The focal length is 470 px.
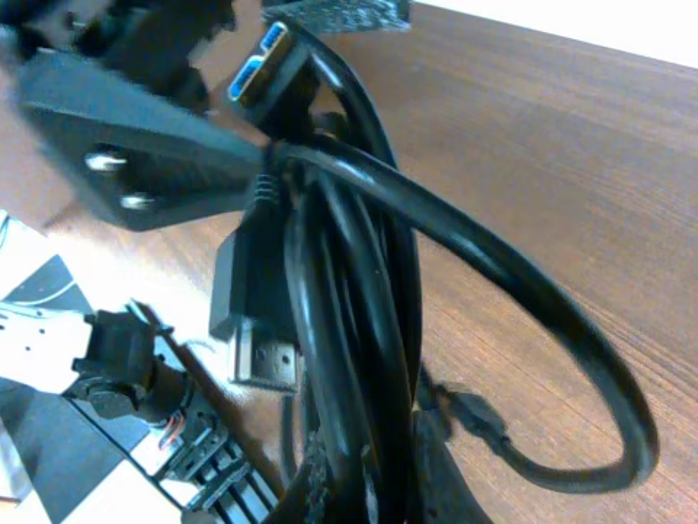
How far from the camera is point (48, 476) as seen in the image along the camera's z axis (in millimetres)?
1541

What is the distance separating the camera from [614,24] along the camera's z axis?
647mm

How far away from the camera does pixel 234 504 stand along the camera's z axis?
0.485 metres

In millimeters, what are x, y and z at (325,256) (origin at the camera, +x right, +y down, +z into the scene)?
(-4, -1, 94)

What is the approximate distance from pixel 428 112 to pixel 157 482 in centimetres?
61.1

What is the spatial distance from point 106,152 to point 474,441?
1.357 feet

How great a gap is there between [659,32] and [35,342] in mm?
810

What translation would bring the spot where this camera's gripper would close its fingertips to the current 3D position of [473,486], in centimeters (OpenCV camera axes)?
(10.7, 17.3, 33.3)

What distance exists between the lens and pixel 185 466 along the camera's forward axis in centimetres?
51.5

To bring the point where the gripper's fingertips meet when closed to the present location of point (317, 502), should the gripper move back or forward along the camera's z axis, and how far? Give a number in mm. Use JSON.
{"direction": "back", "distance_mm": 35}

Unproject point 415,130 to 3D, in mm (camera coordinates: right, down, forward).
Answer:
(103, -202, 720)

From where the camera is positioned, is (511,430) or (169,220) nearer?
(169,220)

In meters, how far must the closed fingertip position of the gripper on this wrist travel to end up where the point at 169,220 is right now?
0.121

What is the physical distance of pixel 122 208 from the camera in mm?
171

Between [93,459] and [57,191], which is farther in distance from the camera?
[93,459]

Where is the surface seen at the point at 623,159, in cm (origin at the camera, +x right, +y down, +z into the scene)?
(34.3, -12.9, 56.1)

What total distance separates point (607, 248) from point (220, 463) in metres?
0.482

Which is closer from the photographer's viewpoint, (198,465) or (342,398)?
(342,398)

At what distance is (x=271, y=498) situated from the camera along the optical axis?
18.69 inches

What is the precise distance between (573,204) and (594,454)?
0.948ft

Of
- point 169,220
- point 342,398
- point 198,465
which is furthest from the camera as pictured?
point 198,465

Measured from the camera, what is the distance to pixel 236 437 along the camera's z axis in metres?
0.544

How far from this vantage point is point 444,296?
545mm

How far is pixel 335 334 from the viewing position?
8.8 cm

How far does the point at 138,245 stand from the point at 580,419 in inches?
27.19

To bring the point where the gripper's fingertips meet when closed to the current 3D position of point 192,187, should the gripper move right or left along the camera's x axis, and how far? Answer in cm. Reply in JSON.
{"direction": "left", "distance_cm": 6.2}

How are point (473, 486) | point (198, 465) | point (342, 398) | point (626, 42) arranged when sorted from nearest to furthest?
1. point (342, 398)
2. point (473, 486)
3. point (198, 465)
4. point (626, 42)
